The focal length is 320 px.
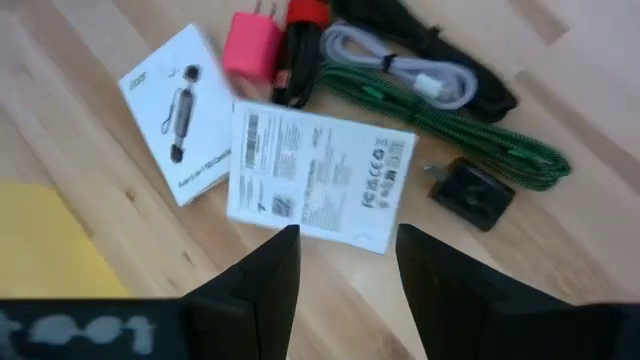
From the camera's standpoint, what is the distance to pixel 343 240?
218 millimetres

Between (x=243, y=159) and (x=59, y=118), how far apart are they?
0.216m

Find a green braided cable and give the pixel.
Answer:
(439,130)

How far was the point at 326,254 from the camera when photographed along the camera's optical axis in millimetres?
246

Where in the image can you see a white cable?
(401, 73)

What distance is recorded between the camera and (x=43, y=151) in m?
0.305

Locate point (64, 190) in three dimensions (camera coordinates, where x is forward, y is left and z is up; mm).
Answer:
(300, 242, -7)

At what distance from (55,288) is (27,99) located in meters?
0.195

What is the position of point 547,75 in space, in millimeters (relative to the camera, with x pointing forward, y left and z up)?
(210, -148, 71)

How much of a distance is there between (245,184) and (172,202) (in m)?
0.094

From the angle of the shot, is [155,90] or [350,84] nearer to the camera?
[350,84]

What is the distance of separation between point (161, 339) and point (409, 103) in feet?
0.684

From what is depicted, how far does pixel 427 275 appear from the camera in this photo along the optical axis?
0.082m

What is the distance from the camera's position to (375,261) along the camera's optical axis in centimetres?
23.8

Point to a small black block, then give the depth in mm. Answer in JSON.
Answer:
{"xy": [472, 193], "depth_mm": 192}

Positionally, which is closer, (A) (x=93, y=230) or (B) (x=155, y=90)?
(B) (x=155, y=90)

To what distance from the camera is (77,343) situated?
3.6 cm

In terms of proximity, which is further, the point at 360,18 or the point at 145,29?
the point at 145,29

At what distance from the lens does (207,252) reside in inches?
10.54

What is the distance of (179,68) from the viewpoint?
253 mm
